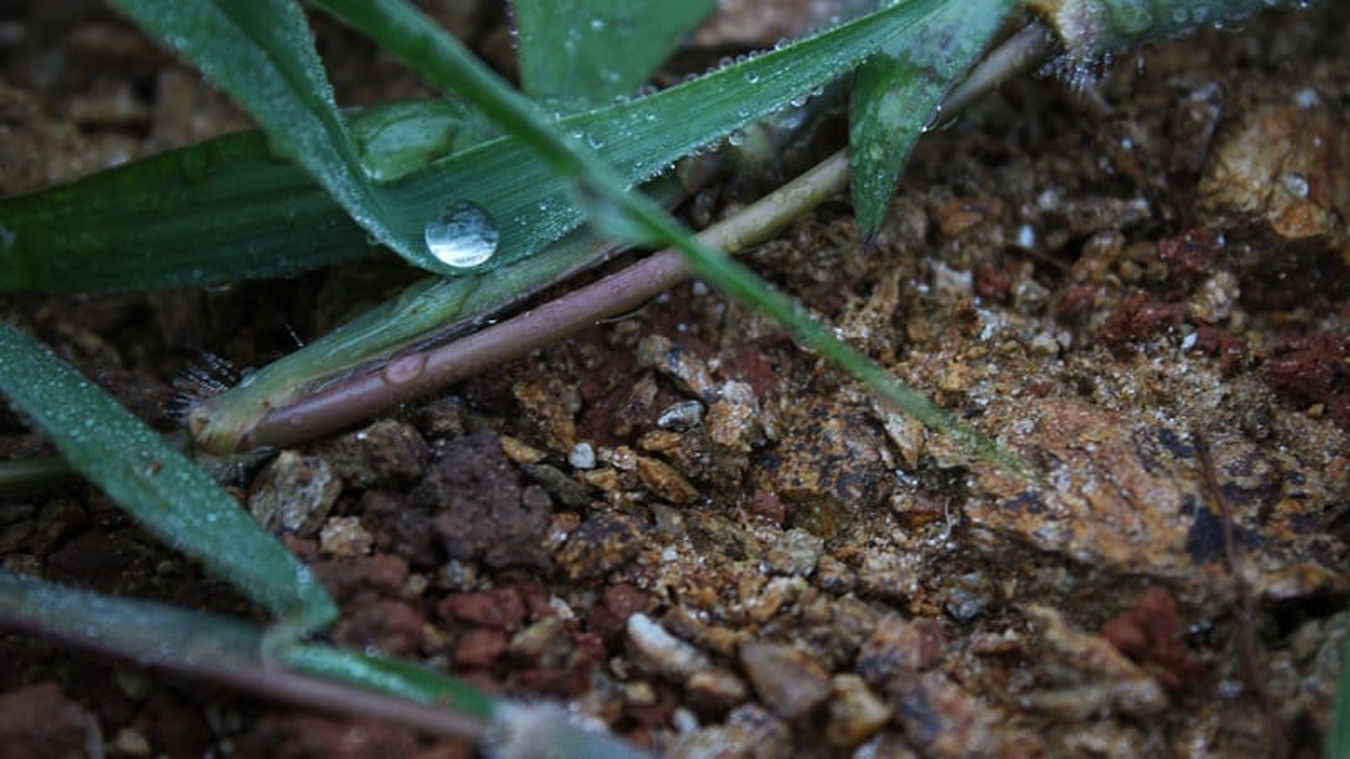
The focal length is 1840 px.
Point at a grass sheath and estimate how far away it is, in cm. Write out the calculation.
Pixel: (599, 294)
Edges: (242, 449), (1052, 44)
Apparent span = sqrt((1052 - 242)^2 + (449 - 44)^2) = 906 px
True span ≈ 5.5 cm
Distance from the camera = focal length * true span / apparent span = 1840 * 5.5 / 906 = 11.2 cm
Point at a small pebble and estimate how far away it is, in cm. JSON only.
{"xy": [785, 678], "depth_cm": 9.8}
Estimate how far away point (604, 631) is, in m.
0.102
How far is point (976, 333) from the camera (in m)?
0.118
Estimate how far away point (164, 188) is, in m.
0.115
